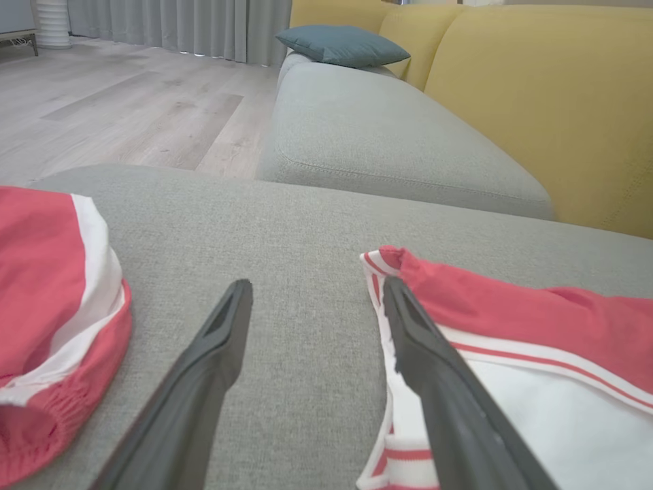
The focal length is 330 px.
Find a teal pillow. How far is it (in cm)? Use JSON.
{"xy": [338, 45], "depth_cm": 142.4}
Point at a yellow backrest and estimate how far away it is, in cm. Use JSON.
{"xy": [604, 89], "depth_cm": 58.7}
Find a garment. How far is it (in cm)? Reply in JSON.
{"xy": [613, 375], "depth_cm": 17.4}
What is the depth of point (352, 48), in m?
1.44
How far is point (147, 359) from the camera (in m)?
0.17
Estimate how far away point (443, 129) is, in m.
0.75
